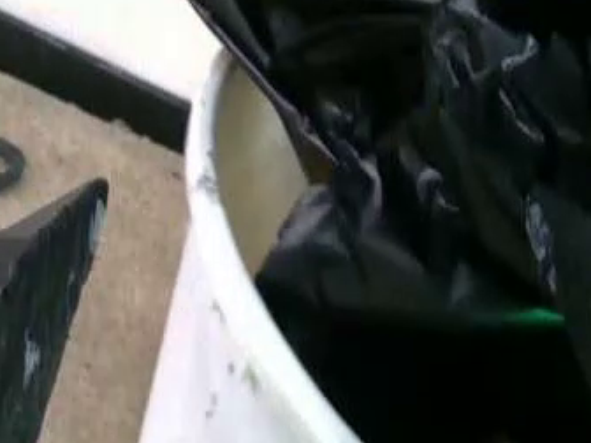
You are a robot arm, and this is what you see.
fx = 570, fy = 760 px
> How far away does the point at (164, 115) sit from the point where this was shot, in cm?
61.4 cm
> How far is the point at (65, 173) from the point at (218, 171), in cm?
36.3 cm
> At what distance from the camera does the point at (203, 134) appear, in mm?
227 mm
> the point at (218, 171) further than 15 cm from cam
yes
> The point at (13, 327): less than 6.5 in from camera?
yes
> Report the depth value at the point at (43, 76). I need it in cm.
59.1 cm
